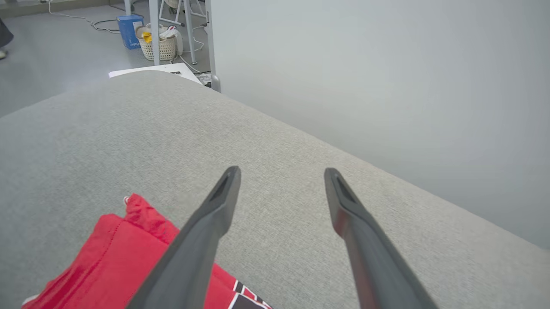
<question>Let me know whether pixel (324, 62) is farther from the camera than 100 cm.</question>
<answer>no</answer>
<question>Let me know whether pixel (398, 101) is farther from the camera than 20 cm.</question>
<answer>yes</answer>
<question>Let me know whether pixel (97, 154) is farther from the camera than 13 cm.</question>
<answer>yes</answer>
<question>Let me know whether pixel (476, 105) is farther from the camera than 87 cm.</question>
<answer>no</answer>
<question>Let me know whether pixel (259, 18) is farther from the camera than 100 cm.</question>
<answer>no</answer>
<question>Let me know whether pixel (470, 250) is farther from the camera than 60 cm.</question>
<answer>no</answer>
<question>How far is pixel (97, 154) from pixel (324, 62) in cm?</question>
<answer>47.5 cm</answer>
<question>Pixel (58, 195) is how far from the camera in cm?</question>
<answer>25.5 cm</answer>
